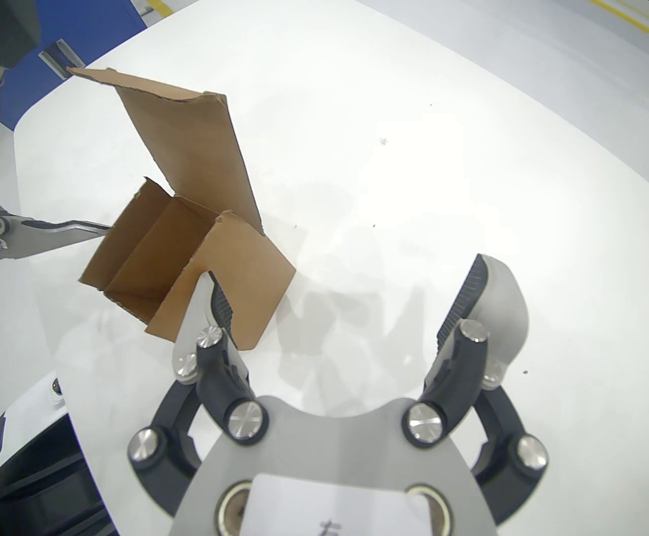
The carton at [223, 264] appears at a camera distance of 12.9 cm.
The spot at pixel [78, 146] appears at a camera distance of 30.8 cm.
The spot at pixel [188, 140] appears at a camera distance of 10.6 cm.
